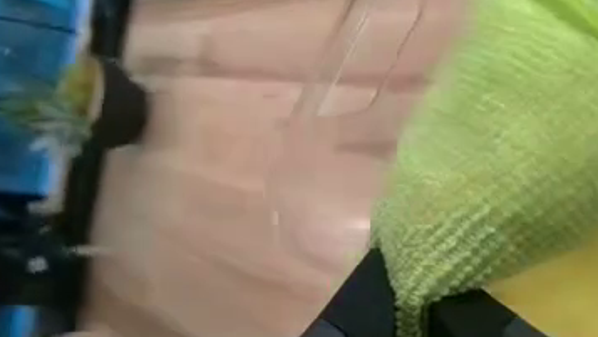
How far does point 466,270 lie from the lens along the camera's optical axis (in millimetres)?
86

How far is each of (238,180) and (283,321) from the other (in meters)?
0.127

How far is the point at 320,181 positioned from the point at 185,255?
0.622 ft

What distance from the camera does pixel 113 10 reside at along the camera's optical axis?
69.4 centimetres

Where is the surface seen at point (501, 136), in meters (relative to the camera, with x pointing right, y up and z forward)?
(0.035, 0.006, 0.091)

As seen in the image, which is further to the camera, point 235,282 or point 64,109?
point 64,109

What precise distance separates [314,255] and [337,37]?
15.5cm

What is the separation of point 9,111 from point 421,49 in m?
0.438

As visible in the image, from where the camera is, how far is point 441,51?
0.316 metres

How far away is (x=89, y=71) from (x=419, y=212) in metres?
0.539

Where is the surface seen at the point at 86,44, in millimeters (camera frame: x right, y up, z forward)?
(-277, 163, 747)

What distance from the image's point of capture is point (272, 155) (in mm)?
430

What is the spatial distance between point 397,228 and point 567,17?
0.049 m

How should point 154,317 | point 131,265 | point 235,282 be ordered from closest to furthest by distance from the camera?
point 235,282 < point 154,317 < point 131,265

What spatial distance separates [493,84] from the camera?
9.6 cm

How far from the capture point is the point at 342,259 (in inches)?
14.00

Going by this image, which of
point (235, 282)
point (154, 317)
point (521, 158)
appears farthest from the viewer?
point (154, 317)

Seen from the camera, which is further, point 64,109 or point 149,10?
point 149,10

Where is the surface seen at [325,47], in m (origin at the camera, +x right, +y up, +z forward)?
(0.020, 0.087, 0.397)

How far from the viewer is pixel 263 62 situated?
1.493ft

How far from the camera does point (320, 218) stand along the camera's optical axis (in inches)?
14.84

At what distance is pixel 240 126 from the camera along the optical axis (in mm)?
469

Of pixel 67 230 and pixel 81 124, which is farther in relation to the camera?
pixel 67 230
